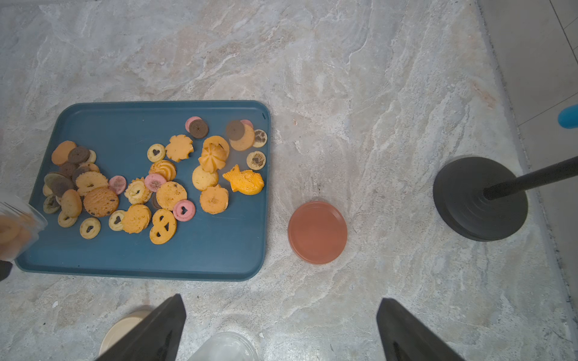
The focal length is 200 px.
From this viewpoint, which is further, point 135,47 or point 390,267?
point 135,47

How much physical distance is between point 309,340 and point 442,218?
24.7 cm

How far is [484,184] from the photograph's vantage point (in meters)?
0.29

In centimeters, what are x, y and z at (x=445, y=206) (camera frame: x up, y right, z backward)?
(-2.0, 23.5, -28.7)

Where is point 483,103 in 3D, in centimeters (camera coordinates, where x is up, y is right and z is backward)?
(13.7, 33.8, -33.6)

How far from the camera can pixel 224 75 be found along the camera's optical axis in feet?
1.25

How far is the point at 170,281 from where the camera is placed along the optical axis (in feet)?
0.98

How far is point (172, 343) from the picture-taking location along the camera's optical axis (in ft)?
0.27

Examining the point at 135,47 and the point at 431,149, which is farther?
the point at 135,47

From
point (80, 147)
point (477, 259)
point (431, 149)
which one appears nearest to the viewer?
point (477, 259)

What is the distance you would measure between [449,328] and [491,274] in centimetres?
9.1

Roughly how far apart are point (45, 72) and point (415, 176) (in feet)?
2.35

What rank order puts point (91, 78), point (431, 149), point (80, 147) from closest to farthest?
point (431, 149) → point (80, 147) → point (91, 78)

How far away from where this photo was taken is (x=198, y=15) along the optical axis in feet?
1.38

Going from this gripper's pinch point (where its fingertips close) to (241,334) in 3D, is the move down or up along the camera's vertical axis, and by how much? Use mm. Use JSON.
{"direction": "down", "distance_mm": 130}

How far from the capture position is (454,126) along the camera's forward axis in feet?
1.08

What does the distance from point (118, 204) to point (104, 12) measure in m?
0.41

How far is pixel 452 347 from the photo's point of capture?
25.6 centimetres

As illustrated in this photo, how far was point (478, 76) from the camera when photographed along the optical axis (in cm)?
34.9

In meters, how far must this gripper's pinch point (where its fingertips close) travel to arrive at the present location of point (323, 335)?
0.22

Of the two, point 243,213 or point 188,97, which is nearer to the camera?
point 243,213

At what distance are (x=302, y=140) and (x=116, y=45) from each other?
428mm

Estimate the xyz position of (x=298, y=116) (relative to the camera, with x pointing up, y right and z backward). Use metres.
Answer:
(0.121, 0.032, -0.350)

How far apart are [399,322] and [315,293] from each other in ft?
0.72

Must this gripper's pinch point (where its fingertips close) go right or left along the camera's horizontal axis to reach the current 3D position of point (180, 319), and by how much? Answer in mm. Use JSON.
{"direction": "left", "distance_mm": 45}

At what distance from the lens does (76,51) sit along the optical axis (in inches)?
16.36

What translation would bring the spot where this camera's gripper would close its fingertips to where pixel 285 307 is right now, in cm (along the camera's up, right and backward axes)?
(-9.8, 0.7, -18.3)
